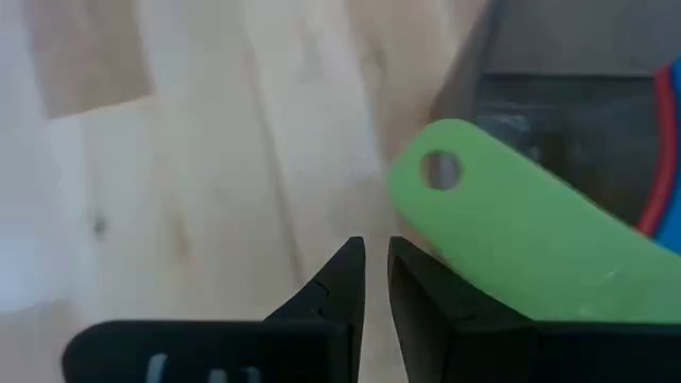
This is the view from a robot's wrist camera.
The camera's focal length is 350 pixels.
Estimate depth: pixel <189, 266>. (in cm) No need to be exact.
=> 14 cm
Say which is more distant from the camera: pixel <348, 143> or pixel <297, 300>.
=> Pixel <348, 143>
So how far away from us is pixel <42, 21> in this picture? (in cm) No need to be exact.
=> 15 cm
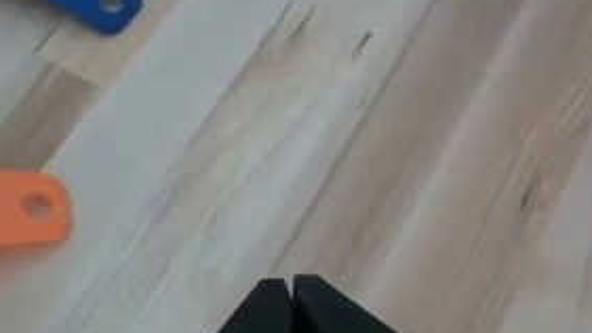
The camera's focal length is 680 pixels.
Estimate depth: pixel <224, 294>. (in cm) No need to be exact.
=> 24 cm
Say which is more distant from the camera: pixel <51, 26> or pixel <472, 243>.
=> Pixel <51, 26>
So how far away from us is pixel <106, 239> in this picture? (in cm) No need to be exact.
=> 25 cm
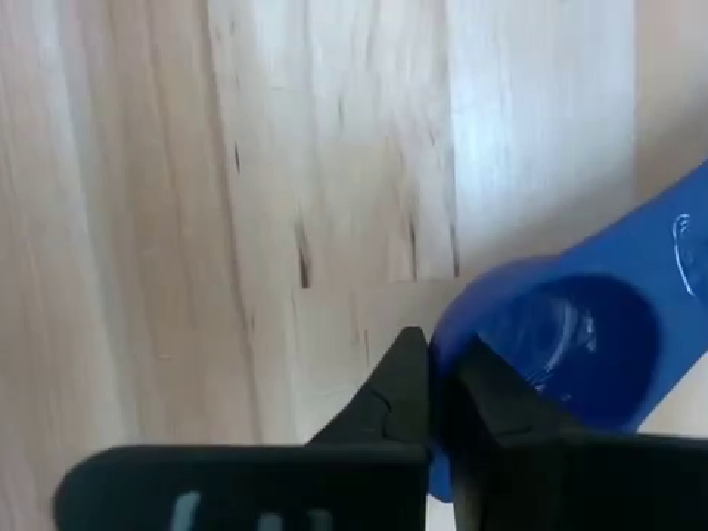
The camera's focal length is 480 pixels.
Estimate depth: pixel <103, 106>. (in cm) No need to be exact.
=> 11 cm
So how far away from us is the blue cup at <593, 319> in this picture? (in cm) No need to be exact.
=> 10 cm
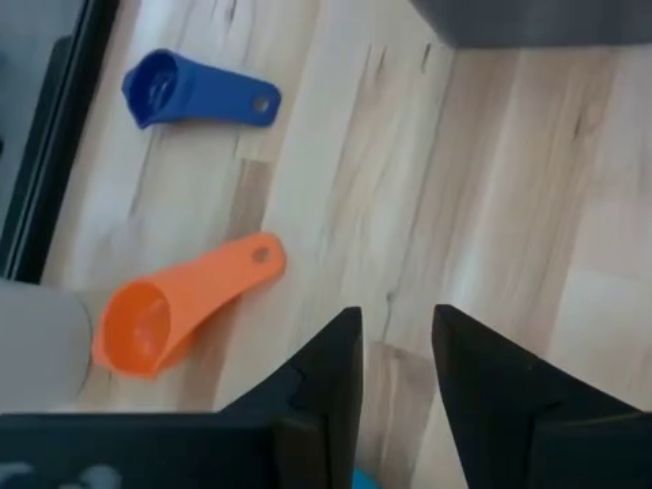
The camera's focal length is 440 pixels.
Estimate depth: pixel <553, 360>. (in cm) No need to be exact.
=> 18 cm
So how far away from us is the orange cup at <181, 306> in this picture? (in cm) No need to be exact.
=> 26 cm
